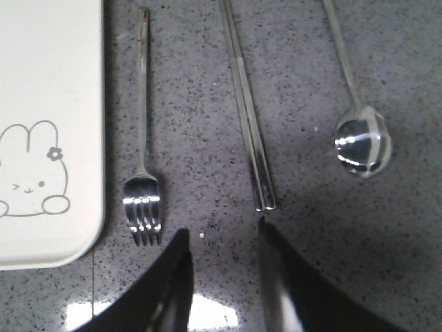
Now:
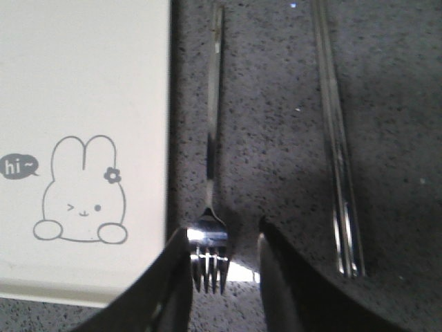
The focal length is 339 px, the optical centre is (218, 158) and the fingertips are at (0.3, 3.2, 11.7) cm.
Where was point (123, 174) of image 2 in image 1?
[65, 152]
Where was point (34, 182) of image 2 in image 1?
out of view
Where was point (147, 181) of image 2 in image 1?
[87, 155]
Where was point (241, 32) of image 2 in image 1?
[164, 27]
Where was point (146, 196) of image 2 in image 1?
[86, 168]
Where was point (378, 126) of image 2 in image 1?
[278, 90]
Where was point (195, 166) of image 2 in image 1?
[130, 138]
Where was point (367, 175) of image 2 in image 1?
[273, 129]
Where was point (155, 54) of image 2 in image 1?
[91, 50]
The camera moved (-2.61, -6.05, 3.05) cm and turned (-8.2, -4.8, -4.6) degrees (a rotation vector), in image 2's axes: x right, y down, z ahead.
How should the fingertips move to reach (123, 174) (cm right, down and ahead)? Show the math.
Match in image 1: (65, 152)
Lens distortion: small
Corrected for the turn = (65, 152) rotated by (8.2, 4.8, 4.6) degrees = (99, 93)
Shift in y = 93 - 174 = -81 px
Pixels from centre = 93 - 158 = -65 px
Depth = (focal length * move down - pixels from centre * move ahead) / shift = (339 * (-6.05) - (-65) * 3.05) / (-81) = (-2050.95 - (-198.25)) / (-81) = -1852.7 / (-81) = 22.9 cm
Right of the camera = (x - centre x) * depth / focal length = (123 - 218) * 22.9 / 339 = -6.4 cm
Down from the camera = (y - centre y) * depth / focal length = (174 - 158) * 22.9 / 339 = 1.1 cm
Offset = (right, down, depth) - fingertips = (-6.4, 1.1, 22.9) - (0.3, 3.2, 11.7) = (-6.7, -2.1, 11.2) cm
Would the fingertips close on that exact spot? no
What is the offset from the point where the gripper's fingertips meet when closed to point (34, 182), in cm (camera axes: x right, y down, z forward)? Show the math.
Match in image 1: out of view, so can't triangulate
Depth: about 23.7 cm
Right of the camera = (x - centre x) * depth / focal length = (34 - 218) * 23.7 / 339 = -12.9 cm
Down from the camera = (y - centre y) * depth / focal length = (182 - 158) * 23.7 / 339 = 1.7 cm
Offset = (right, down, depth) - fingertips = (-12.9, 1.7, 23.7) - (0.3, 3.2, 11.7) = (-13.2, -1.5, 12.0) cm
Would the fingertips close on that exact spot? no
